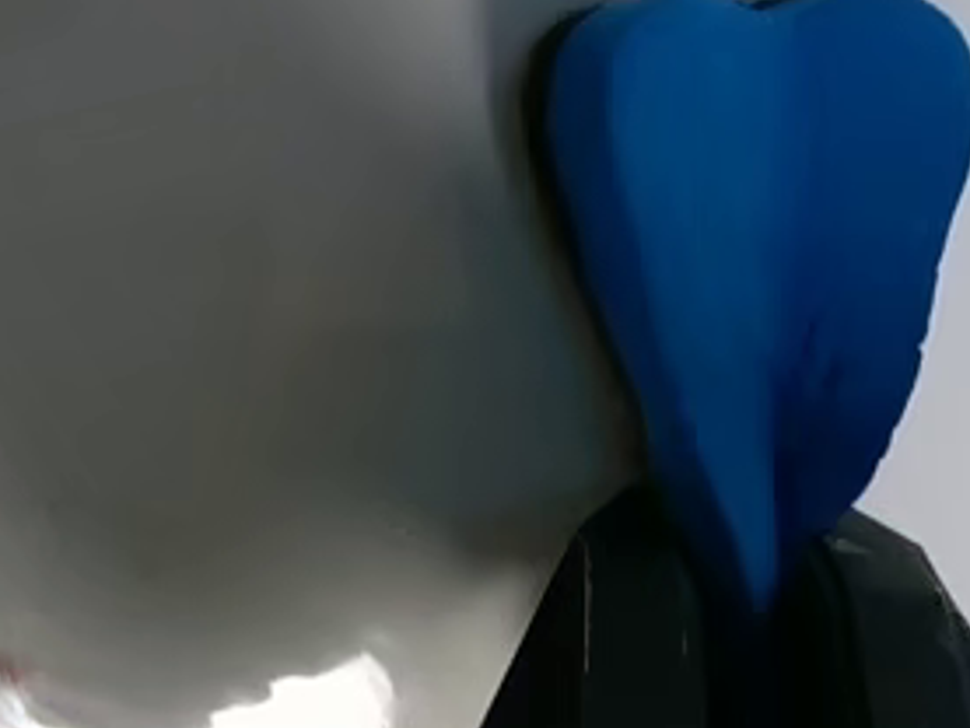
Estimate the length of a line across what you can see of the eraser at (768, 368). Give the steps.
Real size ≈ 4.4 cm
Opposite edges: (755, 6), (777, 586)
Apparent size = sqrt((777 - 755)^2 + (586 - 6)^2) = 580 px
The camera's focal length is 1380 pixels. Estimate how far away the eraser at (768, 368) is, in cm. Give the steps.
Distance from the camera = focal length * real size / apparent size = 1380 * 4.4 / 580 = 10.5 cm
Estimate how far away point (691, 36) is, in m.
0.10
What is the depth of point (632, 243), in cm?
10.2
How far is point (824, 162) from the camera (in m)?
0.11
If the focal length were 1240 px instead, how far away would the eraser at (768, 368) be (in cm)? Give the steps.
Distance from the camera = focal length * real size / apparent size = 1240 * 4.4 / 580 = 9.4 cm
